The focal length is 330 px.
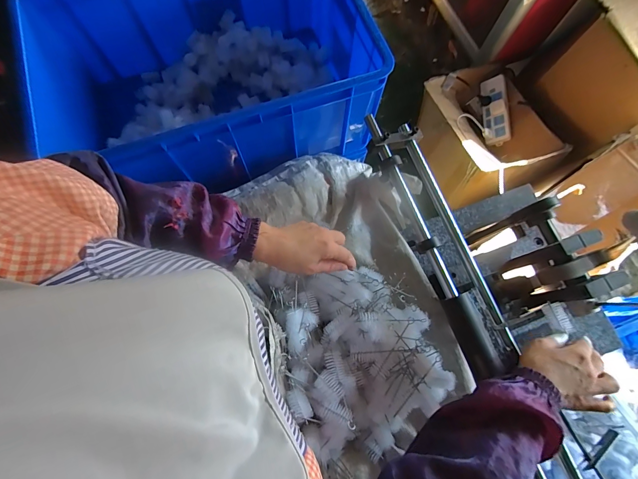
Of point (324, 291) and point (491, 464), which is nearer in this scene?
point (491, 464)

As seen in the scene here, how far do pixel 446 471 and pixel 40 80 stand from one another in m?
1.041

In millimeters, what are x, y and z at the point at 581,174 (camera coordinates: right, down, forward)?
(823, -204, 1033)

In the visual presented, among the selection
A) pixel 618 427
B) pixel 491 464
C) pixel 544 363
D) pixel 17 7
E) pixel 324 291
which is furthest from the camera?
pixel 618 427

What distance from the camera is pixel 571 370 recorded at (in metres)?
0.382

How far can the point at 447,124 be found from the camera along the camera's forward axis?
1.106 metres

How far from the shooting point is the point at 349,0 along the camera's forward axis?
2.027 ft

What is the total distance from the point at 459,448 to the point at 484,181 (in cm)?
87.2

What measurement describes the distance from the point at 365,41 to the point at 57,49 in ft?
2.173

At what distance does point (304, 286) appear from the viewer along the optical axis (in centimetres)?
52.0

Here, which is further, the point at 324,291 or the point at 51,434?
the point at 324,291

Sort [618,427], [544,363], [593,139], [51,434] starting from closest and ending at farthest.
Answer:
1. [51,434]
2. [544,363]
3. [618,427]
4. [593,139]

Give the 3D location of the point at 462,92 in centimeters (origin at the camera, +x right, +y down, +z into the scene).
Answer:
(53.3, -54.5, 122.5)

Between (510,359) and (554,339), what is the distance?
6.5 centimetres

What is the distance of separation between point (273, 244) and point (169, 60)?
2.285 ft

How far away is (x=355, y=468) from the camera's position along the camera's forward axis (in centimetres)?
49.0

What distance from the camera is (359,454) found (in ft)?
1.627

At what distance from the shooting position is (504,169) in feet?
3.294

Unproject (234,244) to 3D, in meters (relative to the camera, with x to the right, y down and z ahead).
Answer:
(-0.102, 0.006, 0.396)

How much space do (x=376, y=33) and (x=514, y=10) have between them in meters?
0.782

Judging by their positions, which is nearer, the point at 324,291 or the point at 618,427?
the point at 324,291

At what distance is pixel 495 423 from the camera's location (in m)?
0.347

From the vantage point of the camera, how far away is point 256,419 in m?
0.221
